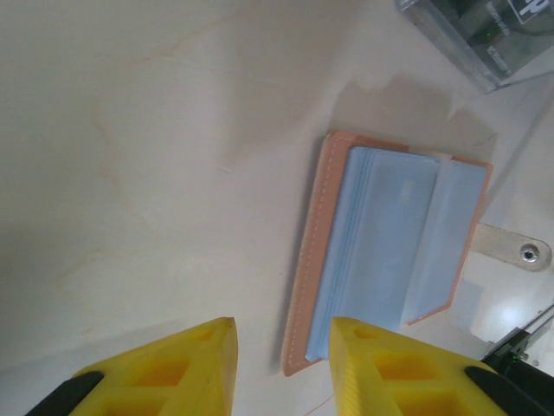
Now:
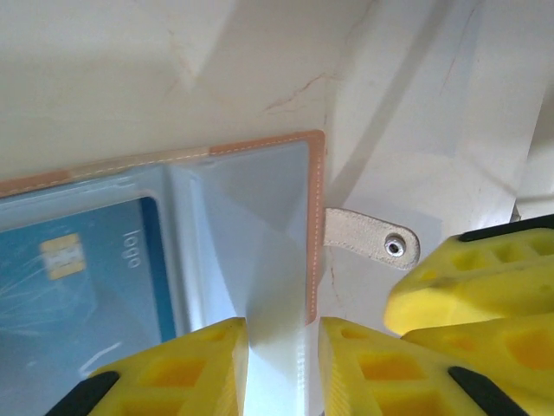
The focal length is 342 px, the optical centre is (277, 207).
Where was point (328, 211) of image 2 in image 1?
[477, 224]
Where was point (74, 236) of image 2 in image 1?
[414, 186]
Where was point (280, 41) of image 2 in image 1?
[487, 108]
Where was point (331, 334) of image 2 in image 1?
on the gripper
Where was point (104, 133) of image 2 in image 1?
[424, 138]
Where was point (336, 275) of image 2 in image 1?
[463, 278]
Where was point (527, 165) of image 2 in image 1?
out of view
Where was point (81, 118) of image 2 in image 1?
[421, 127]
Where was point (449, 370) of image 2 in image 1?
on the gripper
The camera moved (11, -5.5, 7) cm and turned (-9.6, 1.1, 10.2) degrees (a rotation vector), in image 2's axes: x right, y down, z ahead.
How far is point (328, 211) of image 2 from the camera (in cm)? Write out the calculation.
Same point in image 1: (477, 224)
Lens distortion: small
Corrected for the turn = (477, 224) rotated by (9.6, -1.1, -10.2) degrees = (466, 132)
Shift in x = 466 - 328 = 138 px
Pixels from centre = 466 - 277 = 189 px
Depth = (focal length * move right - pixels from centre * move ahead) / shift = (342 * 11 - 189 * 7) / 138 = (3762 - 1323) / 138 = 2439 / 138 = 17.7 cm
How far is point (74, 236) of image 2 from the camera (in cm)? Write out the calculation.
Same point in image 1: (414, 186)
Lens distortion: small
Corrected for the turn = (414, 186) rotated by (9.6, -1.1, -10.2) degrees = (399, 104)
Shift in x = 399 - 74 = 325 px
Pixels from centre = 399 - 277 = 122 px
Depth = (focal length * move right - pixels from centre * move ahead) / shift = (342 * 11 - 122 * 7) / 325 = (3762 - 854) / 325 = 2908 / 325 = 8.9 cm
